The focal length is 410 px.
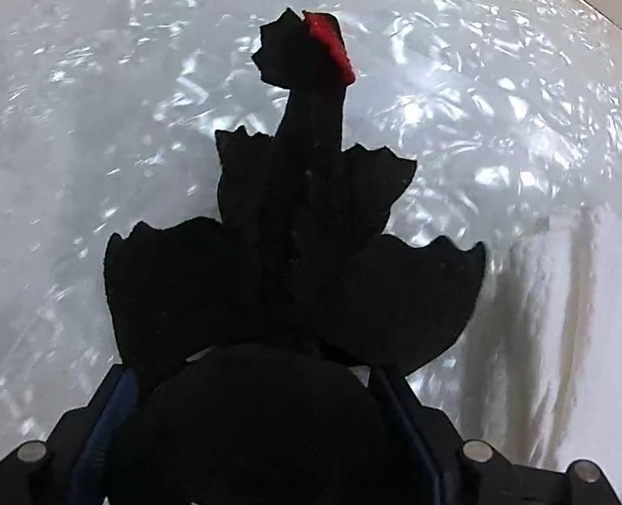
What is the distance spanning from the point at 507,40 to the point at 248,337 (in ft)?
0.578

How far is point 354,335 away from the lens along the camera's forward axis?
0.315ft

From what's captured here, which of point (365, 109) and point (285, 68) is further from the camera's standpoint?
point (365, 109)

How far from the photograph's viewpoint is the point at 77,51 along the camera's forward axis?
0.468ft

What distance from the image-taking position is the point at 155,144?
0.441ft

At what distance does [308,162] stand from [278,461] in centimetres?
6.7

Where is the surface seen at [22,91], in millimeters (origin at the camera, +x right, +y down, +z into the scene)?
(-125, -74, 137)

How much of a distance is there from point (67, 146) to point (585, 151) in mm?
217

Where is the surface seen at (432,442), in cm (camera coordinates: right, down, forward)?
(2.7, 3.9, 7.7)

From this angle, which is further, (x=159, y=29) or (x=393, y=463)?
(x=159, y=29)

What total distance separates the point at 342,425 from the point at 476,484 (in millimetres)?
31

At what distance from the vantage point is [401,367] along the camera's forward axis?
0.100 m

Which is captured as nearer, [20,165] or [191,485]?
[191,485]

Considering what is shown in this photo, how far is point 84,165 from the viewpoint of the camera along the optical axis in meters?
0.131

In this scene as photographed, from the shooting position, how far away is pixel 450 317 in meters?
0.103

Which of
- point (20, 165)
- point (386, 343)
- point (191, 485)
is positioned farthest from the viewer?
point (20, 165)

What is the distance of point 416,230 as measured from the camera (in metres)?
0.133

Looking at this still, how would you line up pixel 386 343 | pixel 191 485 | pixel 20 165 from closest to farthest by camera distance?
pixel 191 485 < pixel 386 343 < pixel 20 165

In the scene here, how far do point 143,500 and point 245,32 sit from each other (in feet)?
0.539

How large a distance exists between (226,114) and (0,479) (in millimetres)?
131

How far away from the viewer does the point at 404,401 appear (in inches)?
3.54

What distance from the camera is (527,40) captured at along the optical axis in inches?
6.33

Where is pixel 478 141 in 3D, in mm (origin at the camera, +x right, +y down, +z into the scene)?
(65, -42, 144)
